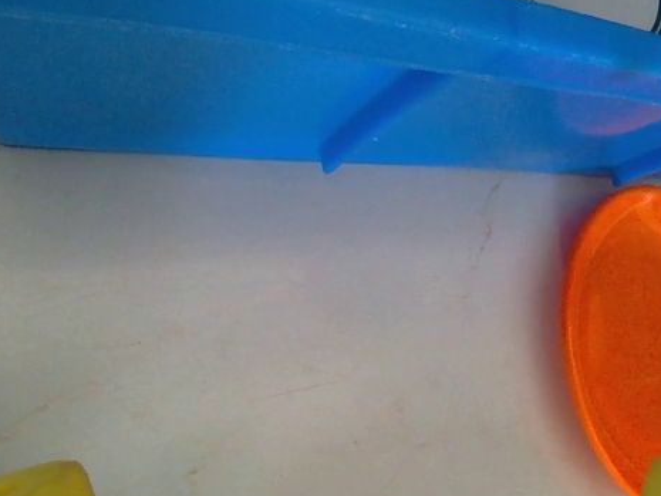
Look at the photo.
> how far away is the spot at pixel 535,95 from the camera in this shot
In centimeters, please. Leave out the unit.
15.1
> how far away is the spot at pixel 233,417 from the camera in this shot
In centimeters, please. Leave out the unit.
16.3
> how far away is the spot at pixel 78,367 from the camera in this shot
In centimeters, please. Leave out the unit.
14.8
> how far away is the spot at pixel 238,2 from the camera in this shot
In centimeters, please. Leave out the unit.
8.5
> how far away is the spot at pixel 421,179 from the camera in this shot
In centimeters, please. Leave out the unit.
21.6
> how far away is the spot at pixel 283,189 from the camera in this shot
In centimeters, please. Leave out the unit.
18.8
